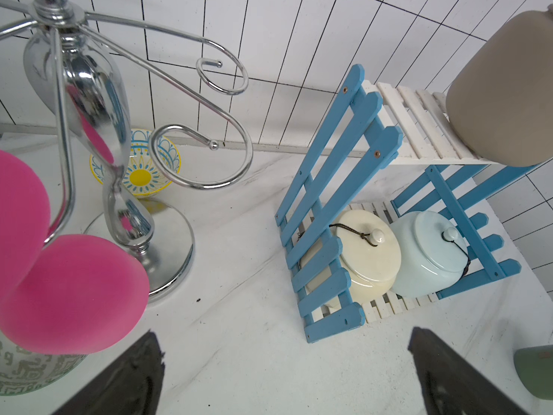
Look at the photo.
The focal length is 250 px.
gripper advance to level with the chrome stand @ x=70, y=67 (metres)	0.10
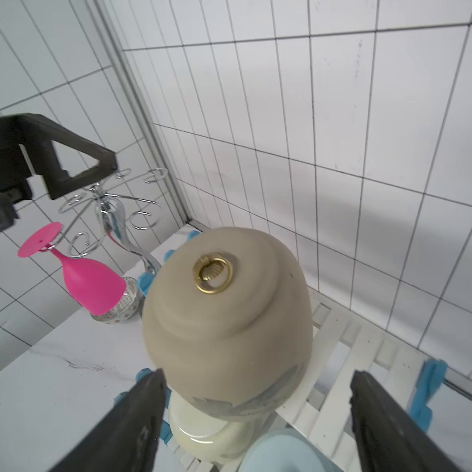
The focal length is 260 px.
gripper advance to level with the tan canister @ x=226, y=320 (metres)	0.06
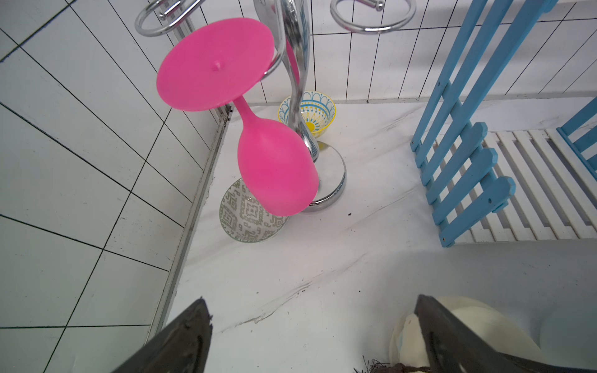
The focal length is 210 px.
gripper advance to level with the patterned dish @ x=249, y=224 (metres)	0.23
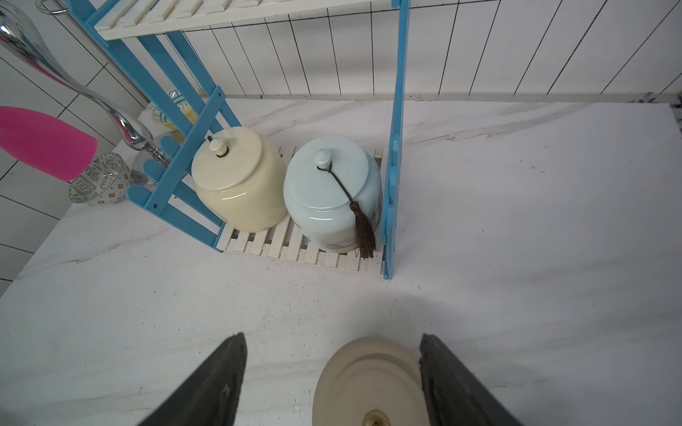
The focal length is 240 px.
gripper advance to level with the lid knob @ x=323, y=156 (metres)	0.20
